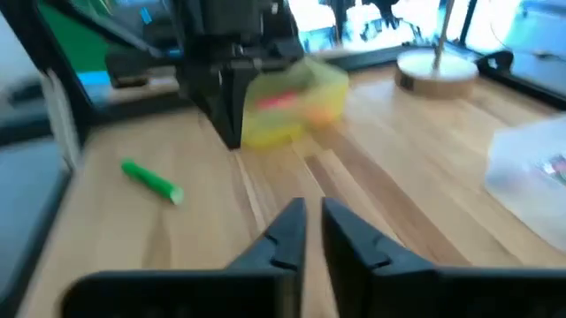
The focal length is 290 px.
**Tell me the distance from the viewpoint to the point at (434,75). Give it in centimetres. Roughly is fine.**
About 50 centimetres

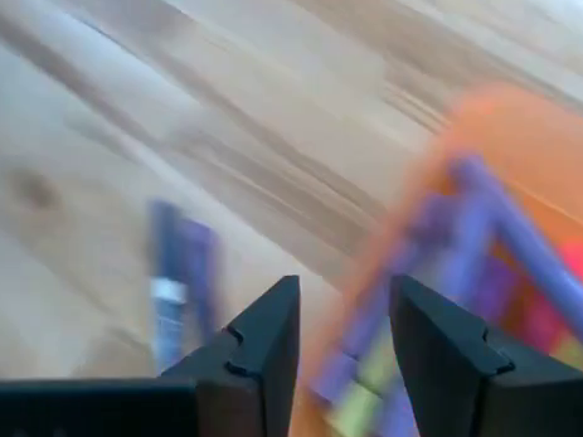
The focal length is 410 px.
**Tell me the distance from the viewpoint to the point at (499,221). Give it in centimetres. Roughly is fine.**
About 20 centimetres

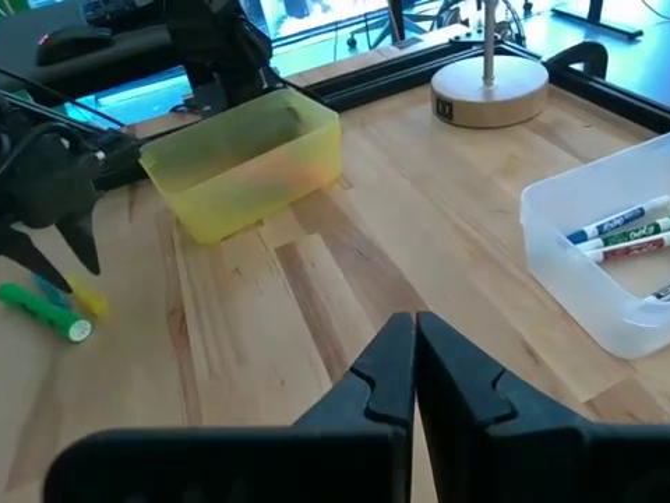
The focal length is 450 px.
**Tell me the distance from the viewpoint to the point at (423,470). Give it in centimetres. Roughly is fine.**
About 25 centimetres

